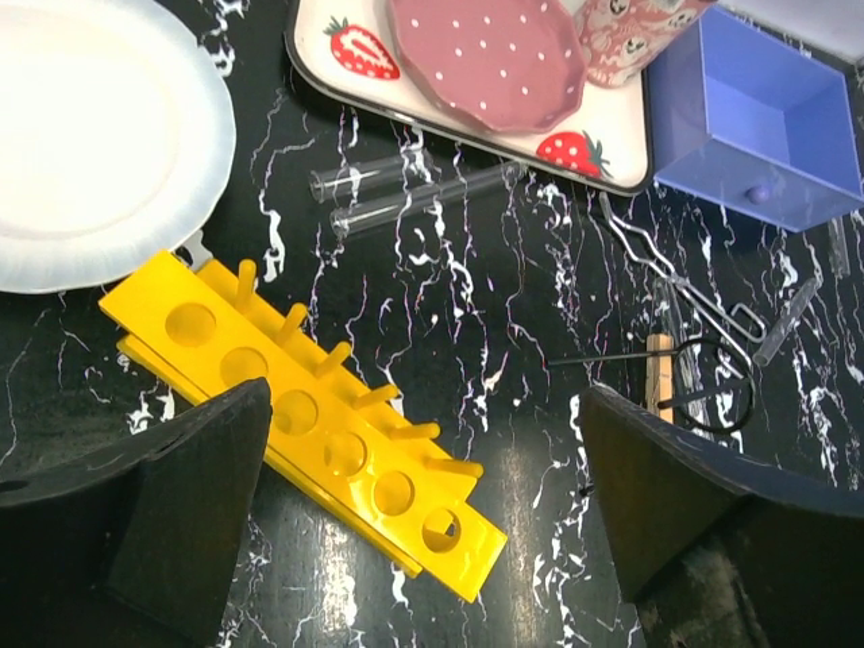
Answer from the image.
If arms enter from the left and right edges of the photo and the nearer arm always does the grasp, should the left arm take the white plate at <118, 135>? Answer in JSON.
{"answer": "yes"}
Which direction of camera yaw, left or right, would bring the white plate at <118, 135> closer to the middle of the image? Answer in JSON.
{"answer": "left"}
